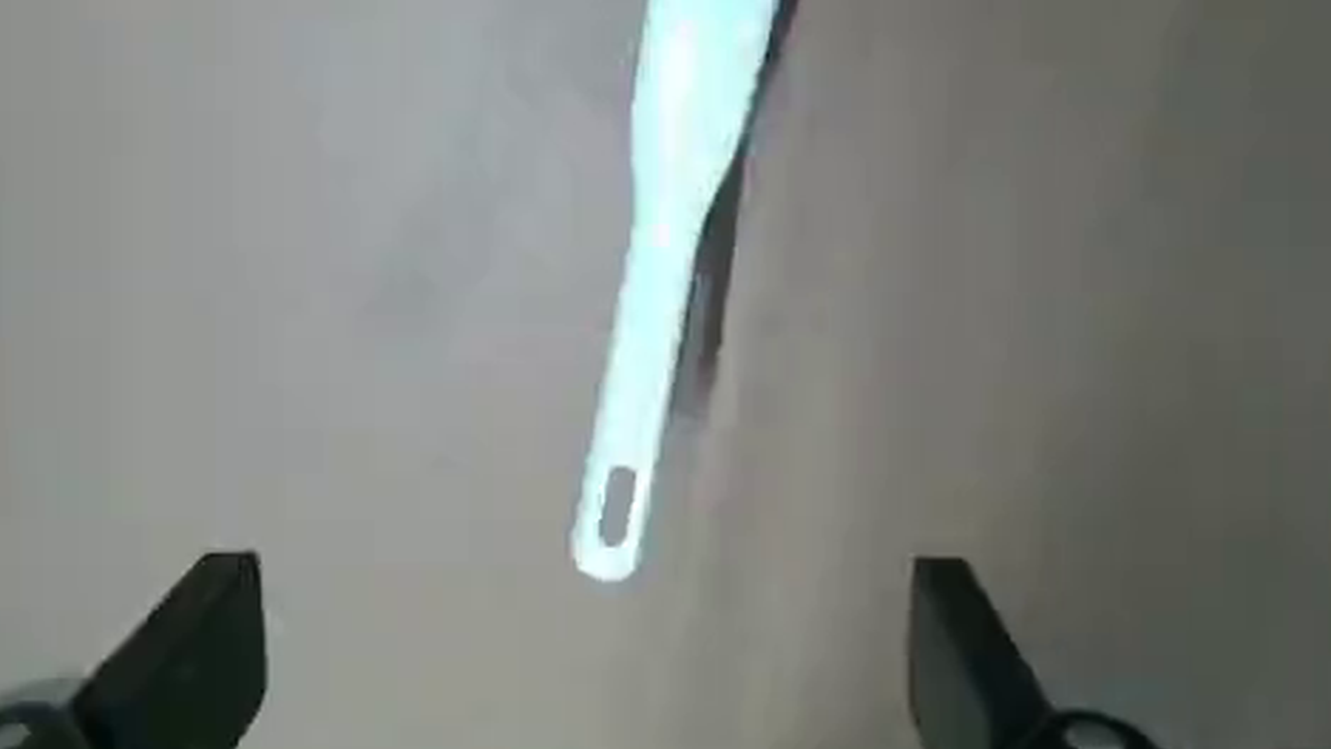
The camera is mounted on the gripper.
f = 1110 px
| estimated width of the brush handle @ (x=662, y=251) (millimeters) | 24 |
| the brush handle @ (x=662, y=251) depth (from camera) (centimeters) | 36.8 |
